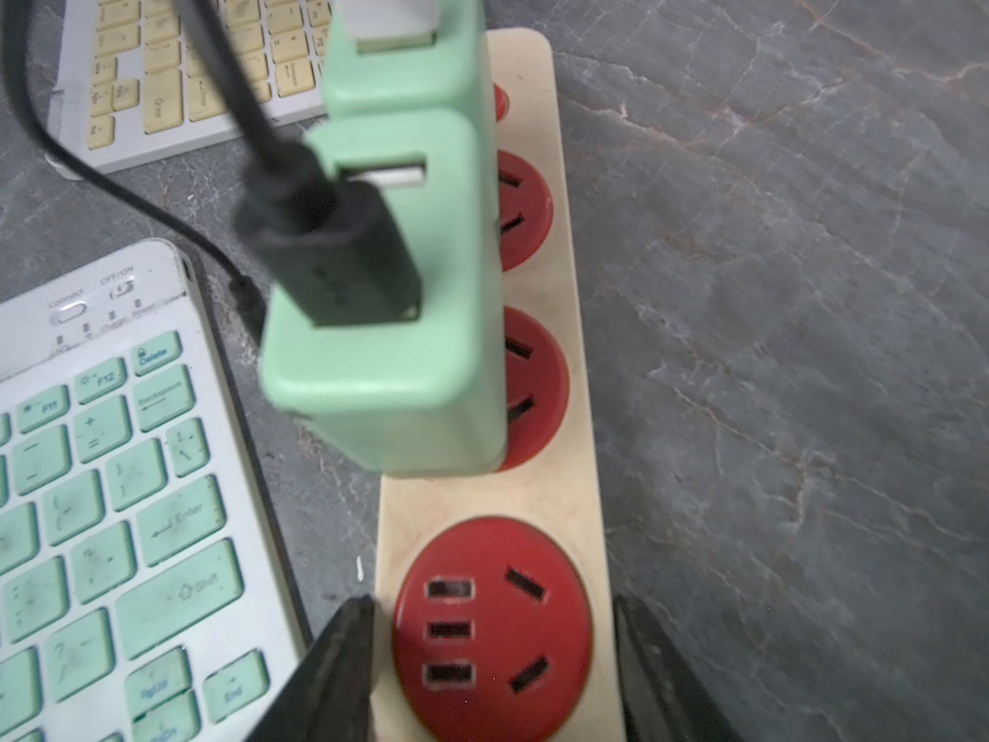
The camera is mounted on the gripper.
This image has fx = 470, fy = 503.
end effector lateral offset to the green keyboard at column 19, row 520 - left by 13 centimetres
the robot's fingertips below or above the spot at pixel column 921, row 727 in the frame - above
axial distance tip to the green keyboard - 3 centimetres
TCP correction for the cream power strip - right by 1 centimetre, up by 2 centimetres
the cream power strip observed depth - 9 centimetres
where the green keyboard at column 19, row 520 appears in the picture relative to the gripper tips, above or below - above
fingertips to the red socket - 1 centimetre
